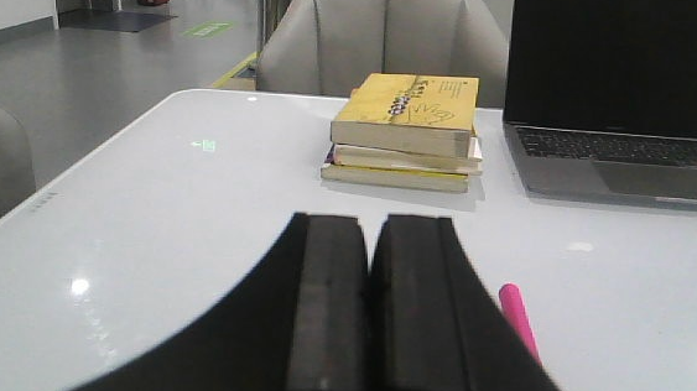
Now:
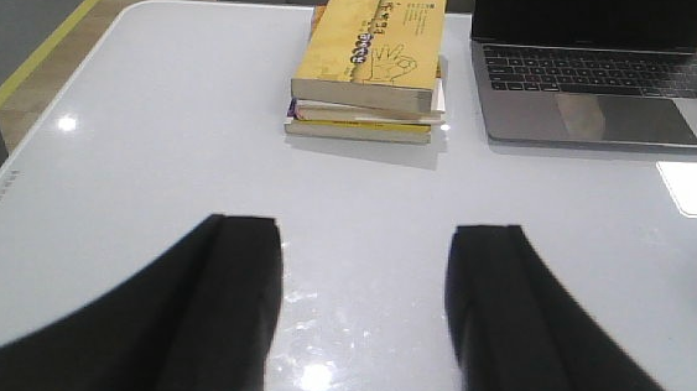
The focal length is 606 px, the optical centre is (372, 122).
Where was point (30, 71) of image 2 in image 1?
hidden
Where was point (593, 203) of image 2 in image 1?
[643, 244]
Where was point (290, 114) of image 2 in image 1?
[327, 161]
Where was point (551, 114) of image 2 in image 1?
[589, 175]
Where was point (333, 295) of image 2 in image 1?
hidden
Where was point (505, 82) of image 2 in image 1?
[541, 151]
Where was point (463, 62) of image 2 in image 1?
[497, 139]
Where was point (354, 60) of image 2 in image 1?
[392, 112]
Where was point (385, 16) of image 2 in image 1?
[421, 88]
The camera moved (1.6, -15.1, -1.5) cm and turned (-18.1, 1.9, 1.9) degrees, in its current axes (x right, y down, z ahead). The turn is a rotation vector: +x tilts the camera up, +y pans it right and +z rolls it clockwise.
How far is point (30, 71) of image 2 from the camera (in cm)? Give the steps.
Match in image 1: hidden, so can't triangulate
Depth by eye ≈ 217.3 cm
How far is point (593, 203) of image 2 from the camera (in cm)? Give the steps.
Match in image 1: (643, 244)
Lens distortion: small
Without the rotation = (643, 244) rotated by (18.1, -1.9, -1.9) degrees = (617, 42)
Disparity in y = 42 - 203 = -161 px
Pixels from centre = 42 - 122 = -80 px
Depth = (focal length · move down - pixels from centre · move ahead) / disparity = (606 · (-15.1) - (-80) · (-1.5)) / (-161) = (-9150.6 - 120) / (-161) = -9270.6 / (-161) = 57.6 cm
